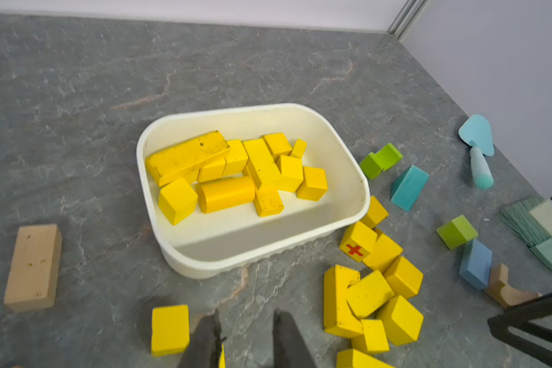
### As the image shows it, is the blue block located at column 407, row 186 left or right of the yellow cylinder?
Right.

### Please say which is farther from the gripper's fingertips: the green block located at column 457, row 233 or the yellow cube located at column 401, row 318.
The green block.

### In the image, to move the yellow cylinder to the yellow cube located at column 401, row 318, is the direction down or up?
Down.

